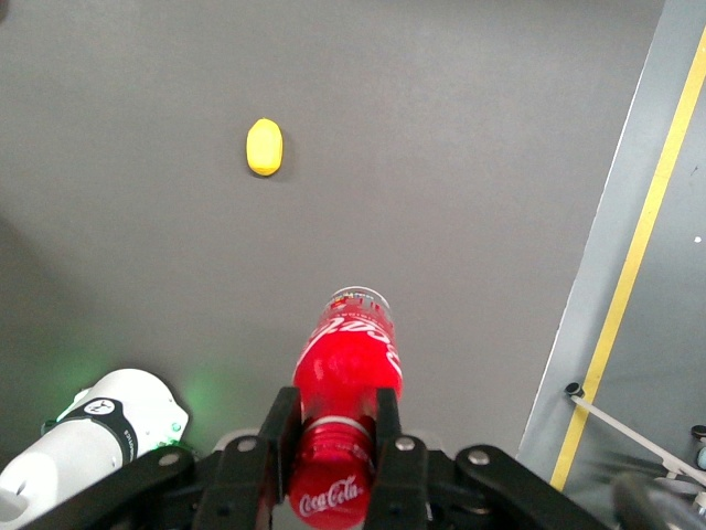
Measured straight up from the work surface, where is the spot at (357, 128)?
0.000 metres
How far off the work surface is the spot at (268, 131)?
0.038 metres
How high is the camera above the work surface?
0.688 metres
